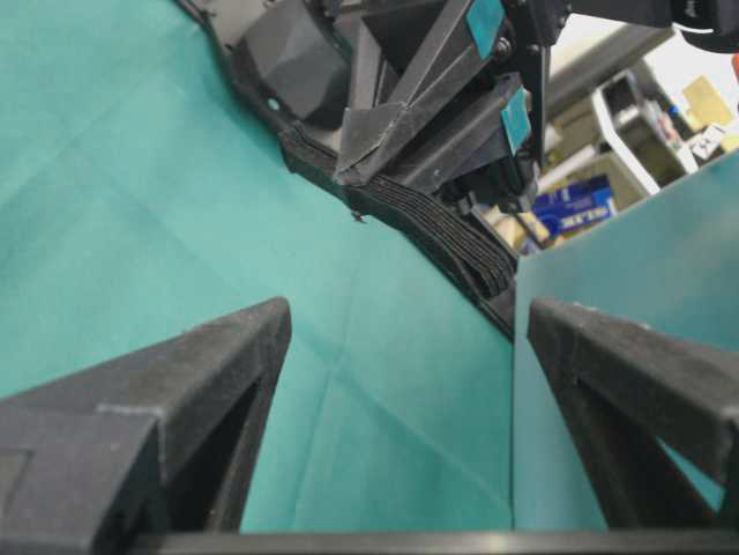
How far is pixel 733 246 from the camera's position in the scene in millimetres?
649

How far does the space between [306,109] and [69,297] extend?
11.63 inches

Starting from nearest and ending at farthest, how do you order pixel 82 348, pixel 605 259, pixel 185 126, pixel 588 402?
pixel 588 402 < pixel 82 348 < pixel 185 126 < pixel 605 259

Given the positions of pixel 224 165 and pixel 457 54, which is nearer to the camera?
pixel 457 54

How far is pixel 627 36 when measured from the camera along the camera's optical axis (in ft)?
5.668

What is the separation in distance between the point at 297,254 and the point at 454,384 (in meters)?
0.190

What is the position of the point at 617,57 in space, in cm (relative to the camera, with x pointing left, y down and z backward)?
(-59.4, -54.8, -175.6)

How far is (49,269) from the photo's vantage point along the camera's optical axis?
420mm

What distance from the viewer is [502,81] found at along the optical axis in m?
0.313

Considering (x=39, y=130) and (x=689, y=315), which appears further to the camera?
(x=689, y=315)

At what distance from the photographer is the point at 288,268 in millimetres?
586

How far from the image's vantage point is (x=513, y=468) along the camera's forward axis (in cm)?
65.6

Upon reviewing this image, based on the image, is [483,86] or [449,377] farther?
[449,377]

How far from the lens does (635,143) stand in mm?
2095

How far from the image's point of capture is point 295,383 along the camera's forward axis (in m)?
0.522

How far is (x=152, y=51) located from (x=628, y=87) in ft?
5.469

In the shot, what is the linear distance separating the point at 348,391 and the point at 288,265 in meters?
0.109

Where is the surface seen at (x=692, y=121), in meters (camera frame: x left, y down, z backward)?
(-1.007, -0.519, -2.297)

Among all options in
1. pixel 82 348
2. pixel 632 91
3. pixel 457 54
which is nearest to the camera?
pixel 457 54

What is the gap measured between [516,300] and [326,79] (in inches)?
13.65

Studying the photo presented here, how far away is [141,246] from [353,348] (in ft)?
0.626

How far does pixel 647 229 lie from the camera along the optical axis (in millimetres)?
760

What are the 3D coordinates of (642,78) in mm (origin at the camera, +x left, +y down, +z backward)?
(-854, -653, -2297)
